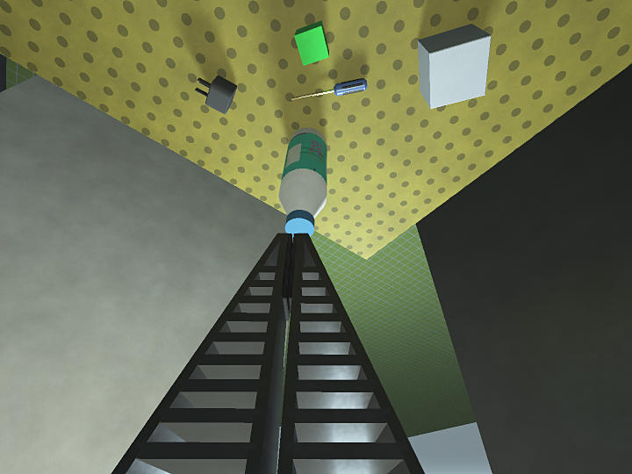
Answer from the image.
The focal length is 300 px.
<question>Quick one: depth of the block at pixel [312, 43]?</question>
<answer>approximately 0.318 metres</answer>
<question>is the charger at pixel [219, 93] closer than 0.1 metres to the camera
(yes/no)</question>
<answer>no</answer>
<question>From where the camera is, is the spot at [130, 230] the more distant one compared to the bottle at pixel [304, 180]? (yes/no)</question>
<answer>yes</answer>
<question>Can you tell how far the spot at [189, 205] is from the camera?</question>
<answer>approximately 0.799 metres</answer>
<question>How much distance separates the camera from the spot at [462, 109]?</question>
<answer>approximately 0.390 metres</answer>
<question>What's the z-distance of the spot at [218, 184] from the camera?</question>
<answer>approximately 0.914 metres</answer>
<question>Which lies at a shorter distance from the camera: the spot at [168, 298] or the spot at [470, 114]?</question>
<answer>the spot at [470, 114]</answer>
